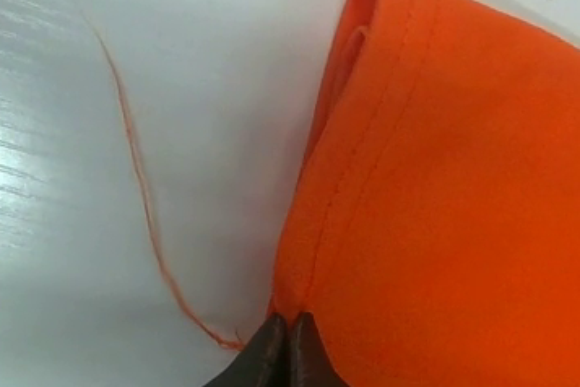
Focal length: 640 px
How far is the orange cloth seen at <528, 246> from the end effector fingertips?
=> 0.076m
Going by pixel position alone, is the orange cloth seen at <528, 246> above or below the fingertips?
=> above
